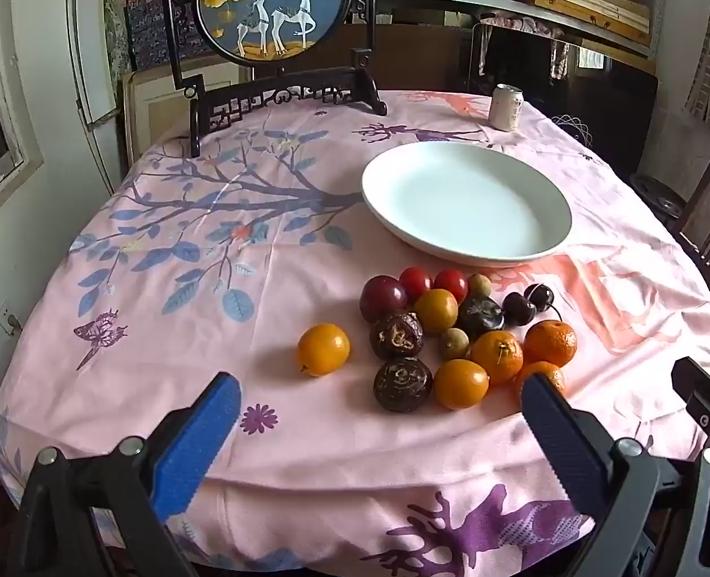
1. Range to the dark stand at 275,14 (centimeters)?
47.1 centimeters
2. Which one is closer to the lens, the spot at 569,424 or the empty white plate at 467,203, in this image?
the spot at 569,424
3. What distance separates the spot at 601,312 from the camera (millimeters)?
283 millimeters
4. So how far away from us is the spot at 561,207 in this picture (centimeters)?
36.0 centimeters
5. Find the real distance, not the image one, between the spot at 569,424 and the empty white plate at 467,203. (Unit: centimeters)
36.3 centimeters
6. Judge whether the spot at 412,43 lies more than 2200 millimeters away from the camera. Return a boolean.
false
